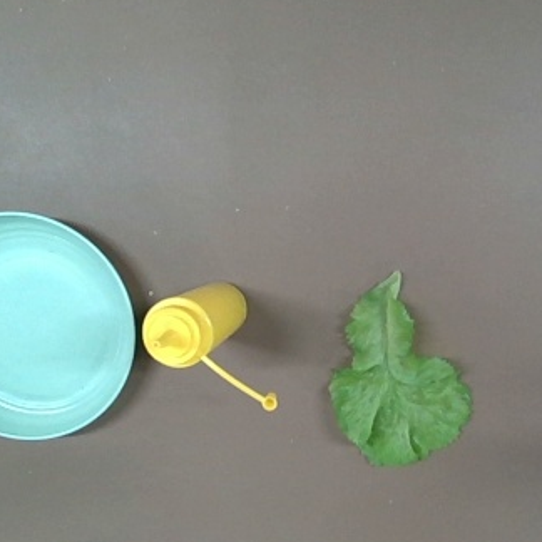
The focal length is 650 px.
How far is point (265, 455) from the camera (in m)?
0.589
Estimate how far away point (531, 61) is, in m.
0.524
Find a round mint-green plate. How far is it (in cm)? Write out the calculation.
Position in the image: (20, 322)
Edge pixels: (20, 213), (20, 439)
Size in pixels = 439 − 213 = 226 px
True size ≈ 19.7 cm
Distance = focal length × true size / size in pixels = 650 × 19.7 / 226 = 56.7 cm
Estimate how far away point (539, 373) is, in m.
0.568
